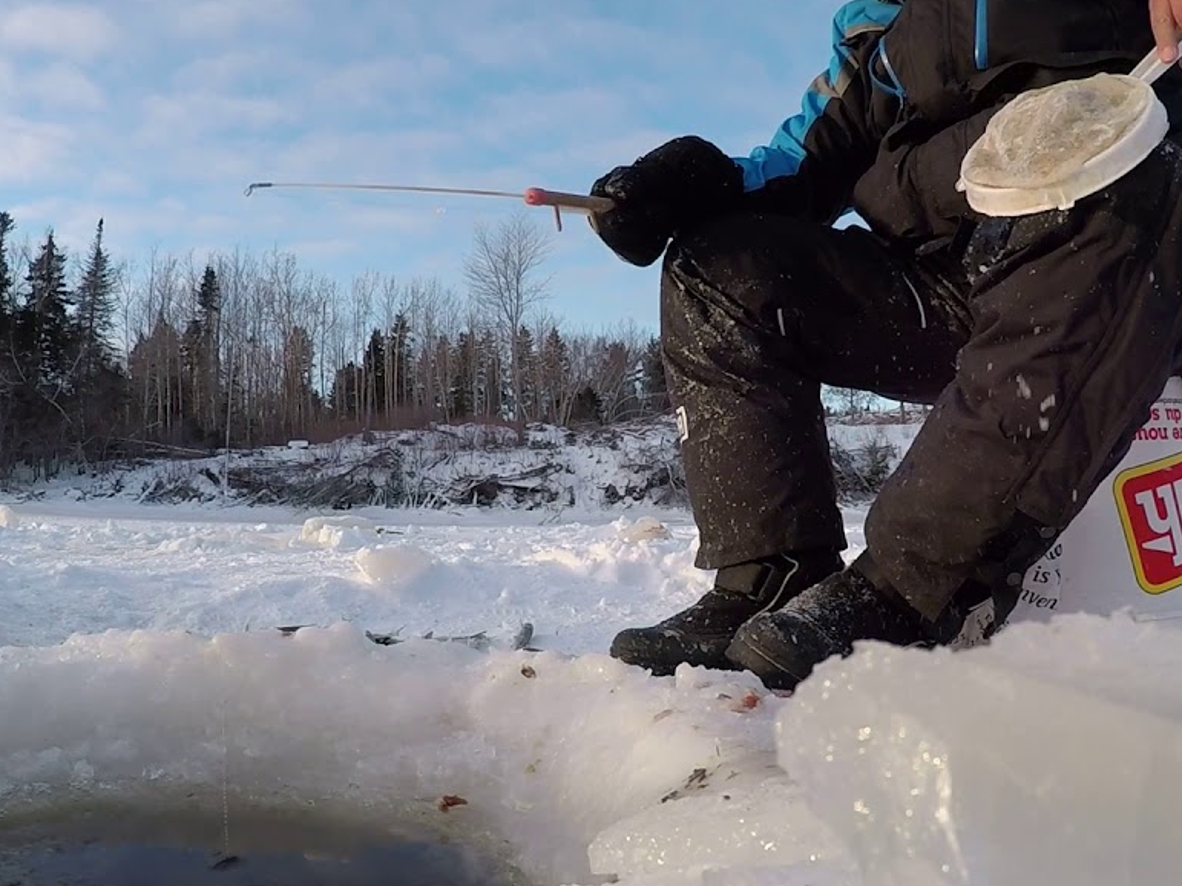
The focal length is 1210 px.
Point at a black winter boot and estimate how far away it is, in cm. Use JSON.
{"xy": [722, 612], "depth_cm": 150.2}
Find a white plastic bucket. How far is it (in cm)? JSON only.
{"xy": [1135, 531], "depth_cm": 143.3}
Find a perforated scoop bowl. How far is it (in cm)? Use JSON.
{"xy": [1066, 143], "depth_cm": 120.7}
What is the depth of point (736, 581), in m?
1.536
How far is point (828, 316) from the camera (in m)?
1.567
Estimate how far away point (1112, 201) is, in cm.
118.0
